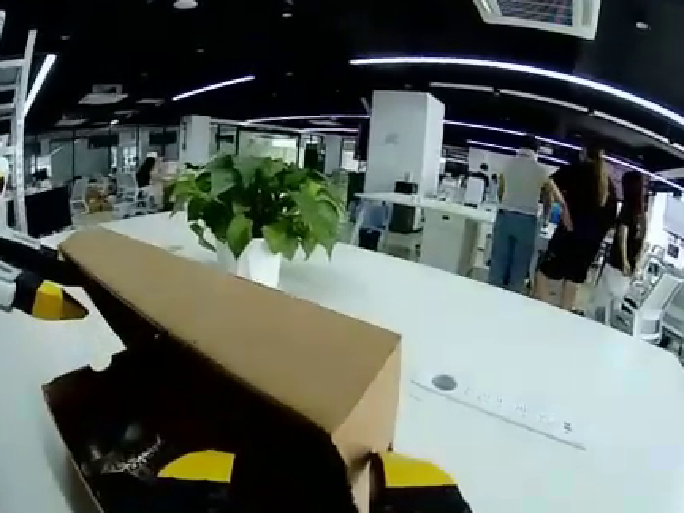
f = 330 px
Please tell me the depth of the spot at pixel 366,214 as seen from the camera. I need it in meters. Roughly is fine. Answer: 4.40 meters.
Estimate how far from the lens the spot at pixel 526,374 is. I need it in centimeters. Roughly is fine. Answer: 50 centimeters.
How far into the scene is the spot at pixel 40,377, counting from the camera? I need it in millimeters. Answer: 313 millimeters.
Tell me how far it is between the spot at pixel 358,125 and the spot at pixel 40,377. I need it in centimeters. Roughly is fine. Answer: 613 centimeters.
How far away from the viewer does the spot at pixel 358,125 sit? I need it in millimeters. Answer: 5822 millimeters.
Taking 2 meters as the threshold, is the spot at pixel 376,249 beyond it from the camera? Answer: Yep.
